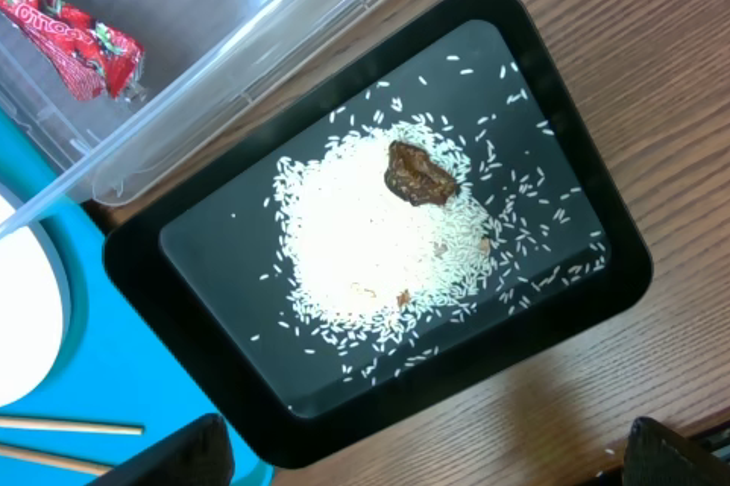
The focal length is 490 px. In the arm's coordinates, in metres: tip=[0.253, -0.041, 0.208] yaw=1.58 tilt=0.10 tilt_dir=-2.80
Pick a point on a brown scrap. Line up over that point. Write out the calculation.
Brown scrap: at (421, 181)
Going straight down, the gripper lands at: (439, 205)
Offset right in the picture ≈ -0.011 m
Offset up in the picture ≈ 0.015 m
Picture right, in the arm's axes = (cos(yaw), sin(yaw)) = (cos(1.58), sin(1.58)) = (-0.009, 1.000)
Picture up, in the arm's axes = (-sin(yaw), cos(yaw)) = (-1.000, -0.009)
Move = offset right · picture right + offset up · picture up = -0.011 · (-0.009, 1.000) + 0.015 · (-1.000, -0.009) = (-0.015, -0.011) m
Goal = tip + move = (0.253, -0.041) + (-0.015, -0.011) = (0.238, -0.052) m
Distance to move = √((-0.015)² + (-0.011)²) = 0.019 m
Already lined up (within 0.02 m)? 0.019 < 0.02, so yes
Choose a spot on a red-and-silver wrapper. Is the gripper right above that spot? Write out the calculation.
Red-and-silver wrapper: at (93, 53)
Going straight down, the gripper lands at: (439, 205)
Offset right in the picture ≈ -0.167 m
Offset up in the picture ≈ 0.082 m
Picture right, in the arm's axes = (cos(yaw), sin(yaw)) = (cos(1.58), sin(1.58)) = (-0.009, 1.000)
Picture up, in the arm's axes = (-sin(yaw), cos(yaw)) = (-1.000, -0.009)
Move = offset right · picture right + offset up · picture up = -0.167 · (-0.009, 1.000) + 0.082 · (-1.000, -0.009) = (-0.080, -0.168) m
Goal = tip + move = (0.253, -0.041) + (-0.080, -0.168) = (0.173, -0.209) m
Distance to move = √((-0.080)² + (-0.168)²) = 0.186 m
Lined up (within 0.02 m)? 0.186 ≥ 0.02, so no
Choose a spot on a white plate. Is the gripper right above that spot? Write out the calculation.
White plate: at (6, 315)
Going straight down, the gripper lands at: (439, 205)
Offset right in the picture ≈ -0.299 m
Offset up in the picture ≈ -0.081 m
Picture right, in the arm's axes = (cos(yaw), sin(yaw)) = (cos(1.58), sin(1.58)) = (-0.009, 1.000)
Picture up, in the arm's axes = (-sin(yaw), cos(yaw)) = (-1.000, -0.009)
Move = offset right · picture right + offset up · picture up = -0.299 · (-0.009, 1.000) + (-0.081) · (-1.000, -0.009) = (0.084, -0.298) m
Goal = tip + move = (0.253, -0.041) + (0.084, -0.298) = (0.337, -0.339) m
Distance to move = √(0.084² + (-0.298)²) = 0.310 m
Lined up (within 0.02 m)? 0.310 ≥ 0.02, so no
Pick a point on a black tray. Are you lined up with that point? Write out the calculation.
Black tray: at (181, 299)
Going straight down, the gripper lands at: (439, 205)
Offset right in the picture ≈ -0.169 m
Offset up in the picture ≈ -0.064 m
Picture right, in the arm's axes = (cos(yaw), sin(yaw)) = (cos(1.58), sin(1.58)) = (-0.009, 1.000)
Picture up, in the arm's axes = (-sin(yaw), cos(yaw)) = (-1.000, -0.009)
Move = offset right · picture right + offset up · picture up = -0.169 · (-0.009, 1.000) + (-0.064) · (-1.000, -0.009) = (0.066, -0.168) m
Goal = tip + move = (0.253, -0.041) + (0.066, -0.168) = (0.319, -0.209) m
Distance to move = √(0.066² + (-0.168)²) = 0.180 m
Lined up (within 0.02 m)? 0.180 ≥ 0.02, so no
